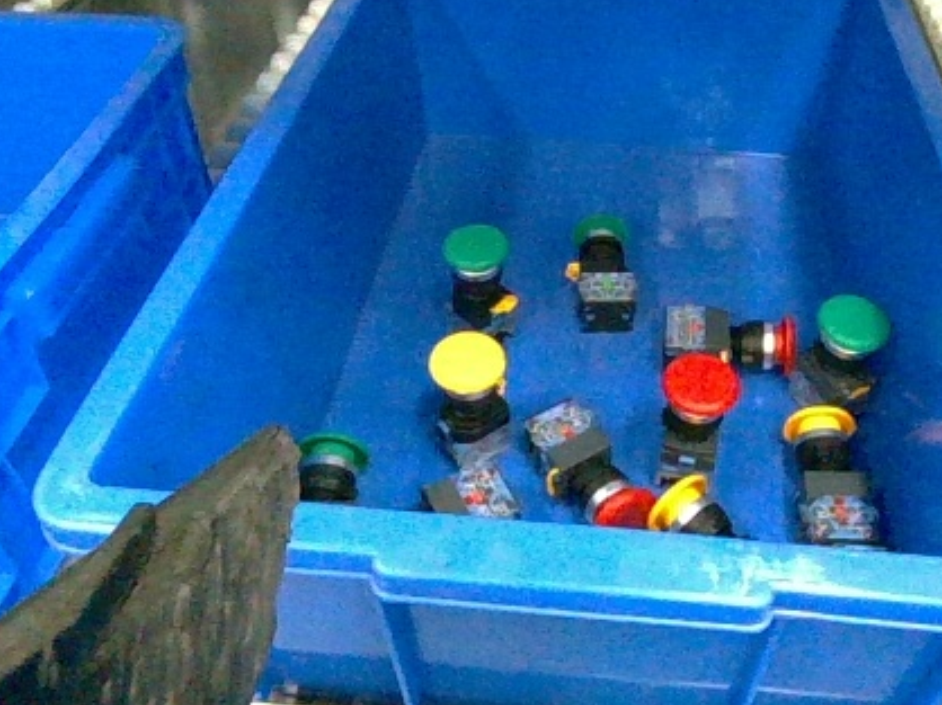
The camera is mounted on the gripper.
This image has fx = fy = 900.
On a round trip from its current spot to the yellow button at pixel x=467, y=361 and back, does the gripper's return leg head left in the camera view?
no
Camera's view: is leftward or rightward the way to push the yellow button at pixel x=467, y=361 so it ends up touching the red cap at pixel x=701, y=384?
rightward
